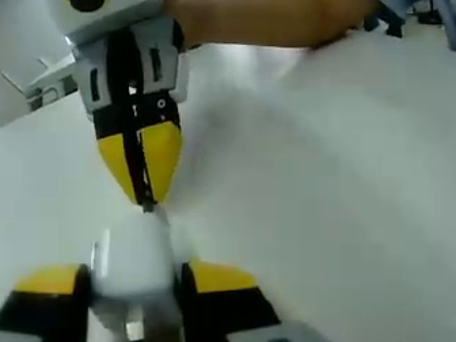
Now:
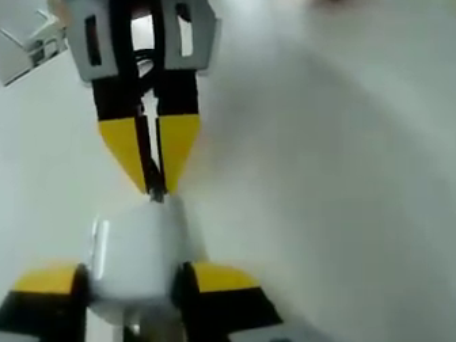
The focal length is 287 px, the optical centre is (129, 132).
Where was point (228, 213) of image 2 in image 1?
[216, 219]
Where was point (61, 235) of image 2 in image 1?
[61, 245]
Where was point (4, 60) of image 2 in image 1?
[2, 104]
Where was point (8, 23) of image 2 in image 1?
[9, 68]
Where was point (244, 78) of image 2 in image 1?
[232, 116]
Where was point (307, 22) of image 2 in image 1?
[291, 68]
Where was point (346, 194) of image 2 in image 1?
[320, 198]
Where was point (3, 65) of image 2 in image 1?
[1, 109]
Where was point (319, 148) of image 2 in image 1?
[296, 165]
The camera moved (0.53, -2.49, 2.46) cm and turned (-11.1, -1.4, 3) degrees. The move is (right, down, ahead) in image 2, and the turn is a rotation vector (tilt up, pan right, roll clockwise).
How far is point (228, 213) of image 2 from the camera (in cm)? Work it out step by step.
Same point in image 1: (216, 219)
Lens distortion: too large to triangulate
Estimated depth: about 13.8 cm
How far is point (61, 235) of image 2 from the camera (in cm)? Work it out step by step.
Same point in image 1: (61, 245)
Lens distortion: too large to triangulate
Estimated depth: about 18.3 cm
